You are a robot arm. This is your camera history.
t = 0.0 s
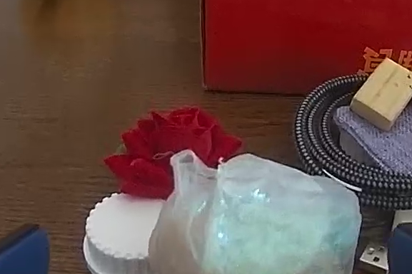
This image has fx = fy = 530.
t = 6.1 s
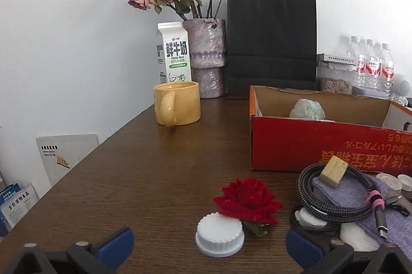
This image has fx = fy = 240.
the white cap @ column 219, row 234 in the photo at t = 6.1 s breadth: 1.6 in
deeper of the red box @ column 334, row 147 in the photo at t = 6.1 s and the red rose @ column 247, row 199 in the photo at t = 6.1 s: the red box
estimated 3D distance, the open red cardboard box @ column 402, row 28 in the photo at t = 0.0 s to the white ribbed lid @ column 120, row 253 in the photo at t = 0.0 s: 7.3 in
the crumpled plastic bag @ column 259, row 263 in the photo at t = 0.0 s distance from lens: 5.2 in
